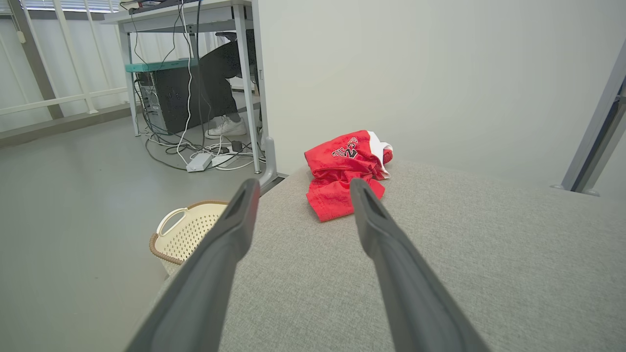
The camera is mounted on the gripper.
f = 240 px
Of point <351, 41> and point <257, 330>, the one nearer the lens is point <257, 330>.
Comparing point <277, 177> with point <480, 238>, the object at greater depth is point <277, 177>.
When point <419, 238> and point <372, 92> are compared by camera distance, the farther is point <372, 92>.
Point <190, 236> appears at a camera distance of 29 in.
